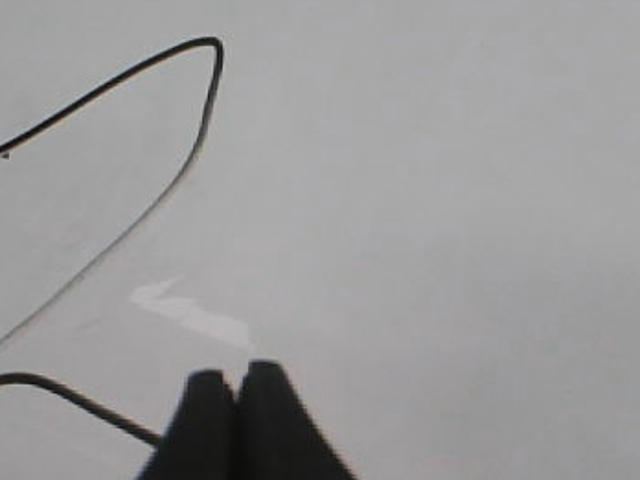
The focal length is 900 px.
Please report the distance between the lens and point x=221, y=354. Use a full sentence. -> From the lens, point x=221, y=354 is about 0.287 m away.
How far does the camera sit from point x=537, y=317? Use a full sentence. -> In camera coordinates, point x=537, y=317 has a depth of 0.249 m.
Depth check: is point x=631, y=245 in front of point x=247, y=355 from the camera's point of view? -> yes
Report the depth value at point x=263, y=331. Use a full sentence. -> Point x=263, y=331 appears at a camera distance of 0.282 m.
